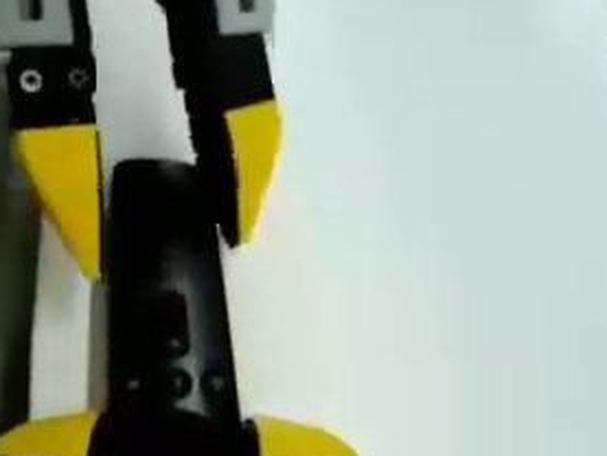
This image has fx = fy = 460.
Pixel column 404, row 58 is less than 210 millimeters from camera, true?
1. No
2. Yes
1
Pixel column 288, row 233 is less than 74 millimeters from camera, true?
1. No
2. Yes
1
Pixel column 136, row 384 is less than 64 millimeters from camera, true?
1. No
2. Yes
1
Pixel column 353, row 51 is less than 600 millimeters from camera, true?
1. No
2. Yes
2
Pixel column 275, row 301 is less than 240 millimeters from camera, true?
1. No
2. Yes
2
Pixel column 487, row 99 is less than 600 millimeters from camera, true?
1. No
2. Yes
2
